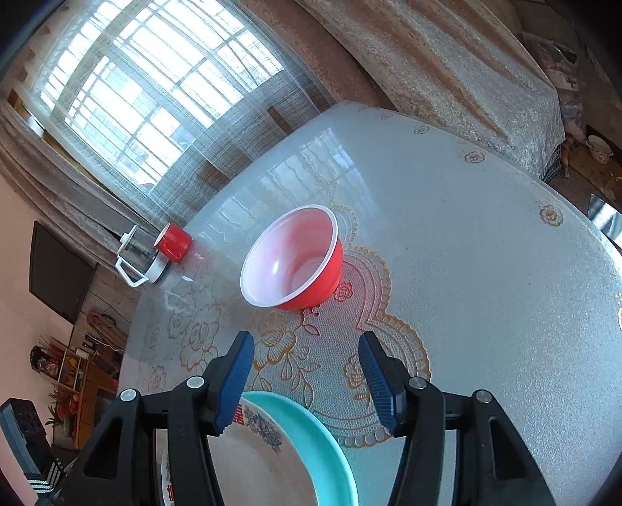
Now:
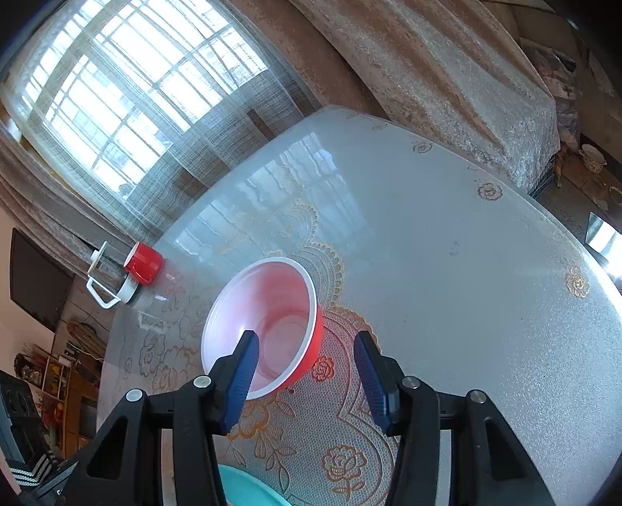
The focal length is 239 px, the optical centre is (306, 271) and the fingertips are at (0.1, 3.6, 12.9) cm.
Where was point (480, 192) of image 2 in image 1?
[466, 158]
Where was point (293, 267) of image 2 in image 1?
[321, 210]
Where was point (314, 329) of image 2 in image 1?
[334, 251]
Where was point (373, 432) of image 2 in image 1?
[387, 336]
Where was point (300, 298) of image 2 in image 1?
[325, 238]
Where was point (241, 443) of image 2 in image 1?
[269, 370]
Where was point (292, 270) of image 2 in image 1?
[320, 213]
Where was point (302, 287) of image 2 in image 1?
[327, 227]
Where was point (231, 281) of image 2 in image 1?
[267, 229]
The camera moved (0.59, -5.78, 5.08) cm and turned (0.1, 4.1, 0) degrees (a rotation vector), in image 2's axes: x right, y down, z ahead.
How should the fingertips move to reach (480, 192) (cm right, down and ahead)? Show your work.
Same point in image 1: (466, 158)
Lens distortion: too large to triangulate
Estimated depth ~ 17.9 cm
Right of the camera ~ 17.1 cm
Down from the camera ~ -7.7 cm
Offset = (right, down, depth) - fingertips = (17.1, -7.7, 17.9) - (0.1, 3.6, 12.9) = (17.0, -11.3, 5.0) cm
Between the fingers? no
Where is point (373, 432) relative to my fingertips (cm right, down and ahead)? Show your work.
Same point in image 1: (387, 336)
Lens distortion: too large to triangulate
Estimated depth ~ 13.2 cm
Right of the camera ~ 4.6 cm
Down from the camera ~ 11.0 cm
Offset = (right, down, depth) - fingertips = (4.6, 11.0, 13.2) - (0.1, 3.6, 12.9) = (4.5, 7.4, 0.3) cm
Between the fingers? no
